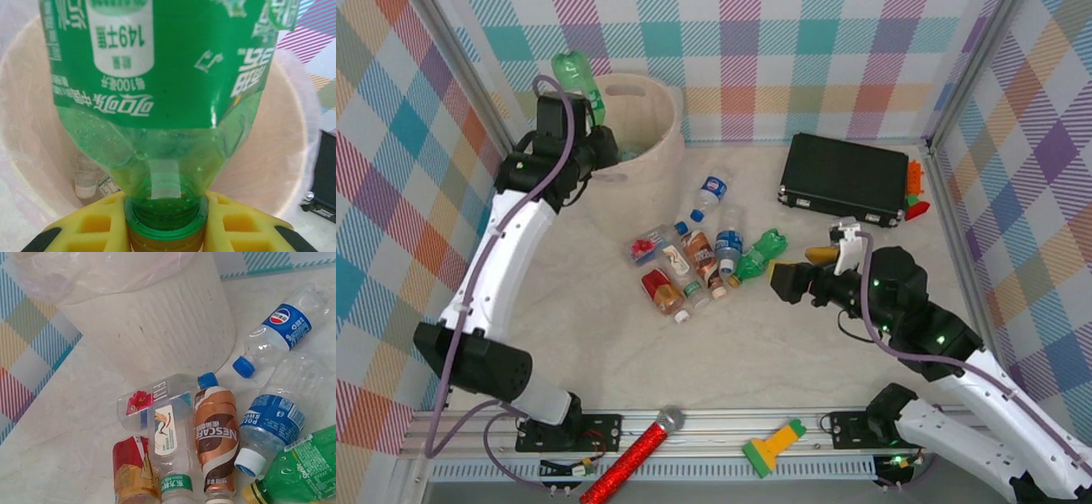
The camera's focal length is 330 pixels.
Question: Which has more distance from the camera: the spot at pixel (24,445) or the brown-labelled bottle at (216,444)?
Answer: the spot at pixel (24,445)

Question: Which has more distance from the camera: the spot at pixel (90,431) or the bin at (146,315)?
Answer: the spot at pixel (90,431)

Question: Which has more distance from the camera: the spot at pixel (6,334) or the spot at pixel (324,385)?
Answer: the spot at pixel (6,334)

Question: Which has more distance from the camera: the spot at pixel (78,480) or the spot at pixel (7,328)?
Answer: the spot at pixel (7,328)

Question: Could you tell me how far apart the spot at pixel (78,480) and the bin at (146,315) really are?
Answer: 29.3 centimeters

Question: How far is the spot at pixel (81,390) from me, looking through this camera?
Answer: 69.7 centimeters

